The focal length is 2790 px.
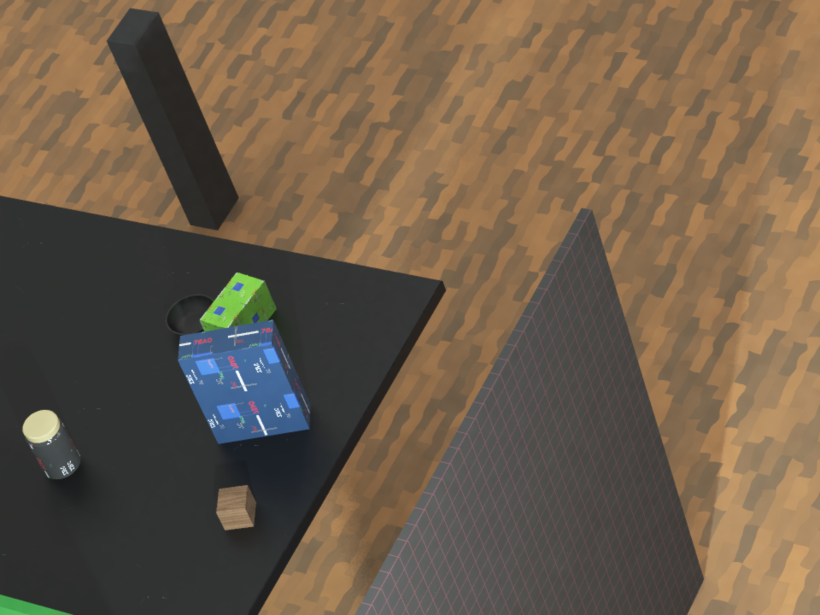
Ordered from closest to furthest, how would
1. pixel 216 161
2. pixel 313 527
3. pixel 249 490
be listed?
pixel 249 490 → pixel 313 527 → pixel 216 161

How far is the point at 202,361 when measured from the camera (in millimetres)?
4698

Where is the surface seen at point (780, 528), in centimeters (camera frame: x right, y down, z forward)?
(72.0, 42.9, 542.0)

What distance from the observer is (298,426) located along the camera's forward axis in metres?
4.82

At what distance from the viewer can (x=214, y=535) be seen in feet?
15.48

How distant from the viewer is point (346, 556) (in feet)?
18.55

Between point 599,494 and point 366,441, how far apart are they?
1.06 metres

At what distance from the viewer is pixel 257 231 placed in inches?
250.32

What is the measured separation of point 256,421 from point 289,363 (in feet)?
0.41

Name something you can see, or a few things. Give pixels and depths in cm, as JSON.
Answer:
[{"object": "cube", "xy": [236, 507], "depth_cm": 467.9}, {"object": "box", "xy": [239, 304], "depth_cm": 496.3}]

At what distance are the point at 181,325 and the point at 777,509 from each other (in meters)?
1.25

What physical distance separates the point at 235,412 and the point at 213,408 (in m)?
0.04

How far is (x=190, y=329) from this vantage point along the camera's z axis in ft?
16.60

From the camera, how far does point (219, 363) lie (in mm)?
4701

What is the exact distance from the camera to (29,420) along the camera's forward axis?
4846 mm

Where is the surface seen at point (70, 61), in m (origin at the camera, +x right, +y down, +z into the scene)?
(-0.845, -0.614, 6.945)

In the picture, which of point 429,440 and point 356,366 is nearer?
point 356,366
